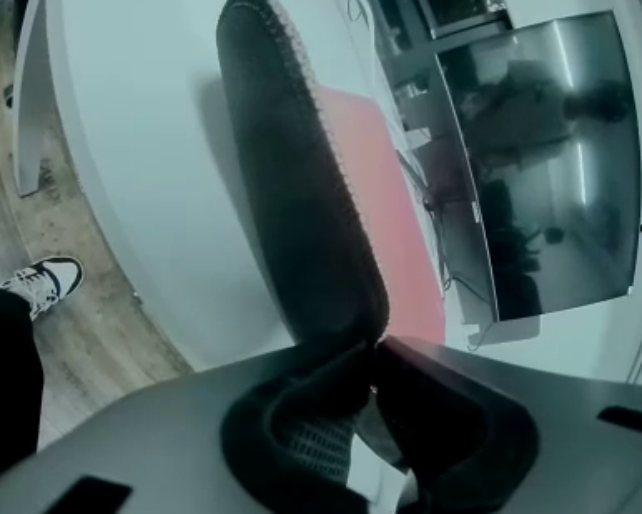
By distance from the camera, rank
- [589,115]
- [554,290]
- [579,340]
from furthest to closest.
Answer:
[579,340] > [554,290] > [589,115]

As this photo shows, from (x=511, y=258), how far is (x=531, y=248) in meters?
0.048

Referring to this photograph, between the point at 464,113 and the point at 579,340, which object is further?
the point at 579,340

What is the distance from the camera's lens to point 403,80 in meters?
0.726

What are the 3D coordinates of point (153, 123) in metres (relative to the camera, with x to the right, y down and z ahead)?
(-0.088, -0.063, 0.110)

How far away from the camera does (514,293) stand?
1.588ft

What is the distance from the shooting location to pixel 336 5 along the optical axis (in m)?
0.292

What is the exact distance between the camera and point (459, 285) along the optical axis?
665 millimetres

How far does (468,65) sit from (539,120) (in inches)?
6.42

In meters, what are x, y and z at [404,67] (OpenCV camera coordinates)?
(0.275, -0.668, 0.702)

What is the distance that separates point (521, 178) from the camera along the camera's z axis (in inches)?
14.17

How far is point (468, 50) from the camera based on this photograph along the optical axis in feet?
0.954

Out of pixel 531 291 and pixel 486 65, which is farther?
pixel 531 291

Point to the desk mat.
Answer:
[381,192]

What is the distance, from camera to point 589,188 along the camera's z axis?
30.0 cm

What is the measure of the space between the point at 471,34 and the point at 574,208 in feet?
2.284

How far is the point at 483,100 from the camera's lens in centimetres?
32.4

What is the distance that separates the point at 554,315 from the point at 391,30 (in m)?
1.148
